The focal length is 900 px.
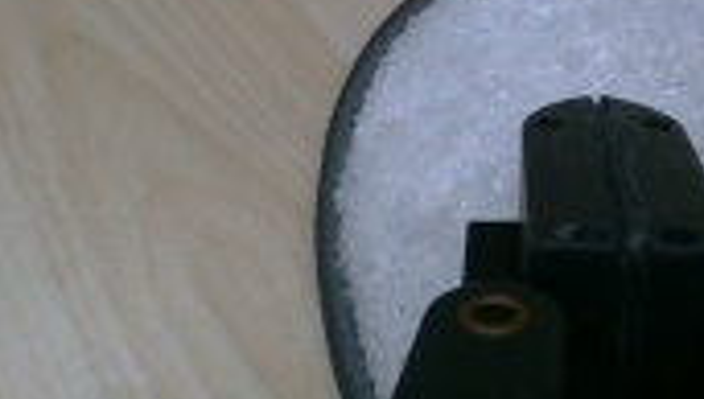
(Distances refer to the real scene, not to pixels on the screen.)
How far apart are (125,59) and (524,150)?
9.0 centimetres

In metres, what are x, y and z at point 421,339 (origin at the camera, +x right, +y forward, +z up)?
(0.006, 0.069, -0.011)

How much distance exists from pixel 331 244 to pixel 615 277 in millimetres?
69

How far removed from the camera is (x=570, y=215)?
79 millimetres

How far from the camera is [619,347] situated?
7.6 centimetres

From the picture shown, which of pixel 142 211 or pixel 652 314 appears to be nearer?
pixel 652 314

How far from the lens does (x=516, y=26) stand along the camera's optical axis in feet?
0.48

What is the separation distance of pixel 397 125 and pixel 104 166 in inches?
1.88

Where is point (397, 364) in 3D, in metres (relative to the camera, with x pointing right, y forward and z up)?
(0.007, 0.125, -0.022)

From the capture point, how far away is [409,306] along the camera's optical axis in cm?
13.0

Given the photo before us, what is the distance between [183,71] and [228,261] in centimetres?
3.6

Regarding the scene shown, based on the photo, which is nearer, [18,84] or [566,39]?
[566,39]

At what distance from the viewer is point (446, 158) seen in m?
0.14

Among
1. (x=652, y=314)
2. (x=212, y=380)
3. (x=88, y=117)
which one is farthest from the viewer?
(x=88, y=117)

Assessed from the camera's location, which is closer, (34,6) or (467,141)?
(467,141)

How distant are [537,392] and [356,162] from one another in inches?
3.30

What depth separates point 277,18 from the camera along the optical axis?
0.16 metres

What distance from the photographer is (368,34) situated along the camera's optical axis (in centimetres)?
15.1

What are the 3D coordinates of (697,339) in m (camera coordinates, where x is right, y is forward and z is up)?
(0.029, 0.074, -0.012)

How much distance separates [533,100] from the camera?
0.458 feet

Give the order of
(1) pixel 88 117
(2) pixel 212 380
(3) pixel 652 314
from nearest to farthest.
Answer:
(3) pixel 652 314, (2) pixel 212 380, (1) pixel 88 117

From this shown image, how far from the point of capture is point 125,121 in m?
0.15
